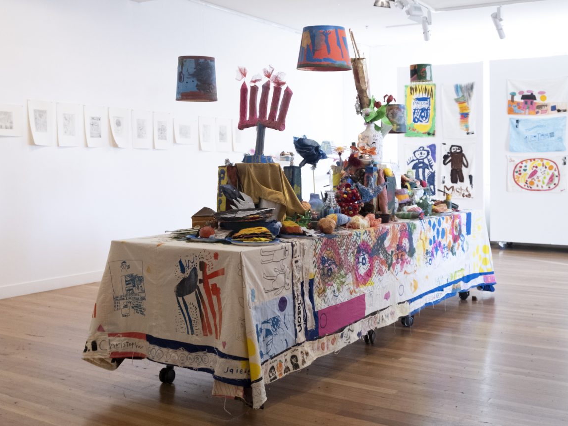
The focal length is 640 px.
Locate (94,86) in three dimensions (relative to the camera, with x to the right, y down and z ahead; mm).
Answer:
(-1781, -1187, 6062)

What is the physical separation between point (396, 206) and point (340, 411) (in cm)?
186

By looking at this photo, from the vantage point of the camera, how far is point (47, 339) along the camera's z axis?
4.08m

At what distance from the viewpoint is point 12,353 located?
12.4 ft

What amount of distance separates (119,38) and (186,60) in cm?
231

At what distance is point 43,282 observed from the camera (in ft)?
18.7

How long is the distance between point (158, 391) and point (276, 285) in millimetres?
806

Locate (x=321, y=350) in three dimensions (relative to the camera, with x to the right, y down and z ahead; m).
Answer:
(0.19, 0.69, 3.21)

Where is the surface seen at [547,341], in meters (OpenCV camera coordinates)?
(1.62, 0.79, 3.92)

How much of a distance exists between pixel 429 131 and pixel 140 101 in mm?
4007

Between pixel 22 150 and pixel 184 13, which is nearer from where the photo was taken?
pixel 22 150

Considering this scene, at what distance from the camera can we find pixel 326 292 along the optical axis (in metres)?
3.27

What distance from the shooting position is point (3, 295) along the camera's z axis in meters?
5.40

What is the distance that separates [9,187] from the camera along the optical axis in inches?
213

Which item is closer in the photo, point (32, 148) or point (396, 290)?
point (396, 290)

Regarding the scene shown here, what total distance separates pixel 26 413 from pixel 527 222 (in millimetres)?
6820

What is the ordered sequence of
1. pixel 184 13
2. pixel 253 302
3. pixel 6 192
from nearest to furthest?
pixel 253 302 → pixel 6 192 → pixel 184 13

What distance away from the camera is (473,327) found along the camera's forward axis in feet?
14.1

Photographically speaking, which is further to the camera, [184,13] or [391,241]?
[184,13]

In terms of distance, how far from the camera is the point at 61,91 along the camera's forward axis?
5.79 m

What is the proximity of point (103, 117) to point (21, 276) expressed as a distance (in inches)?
65.2

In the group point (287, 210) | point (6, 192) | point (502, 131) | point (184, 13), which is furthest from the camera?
point (502, 131)

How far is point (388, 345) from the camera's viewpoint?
388cm
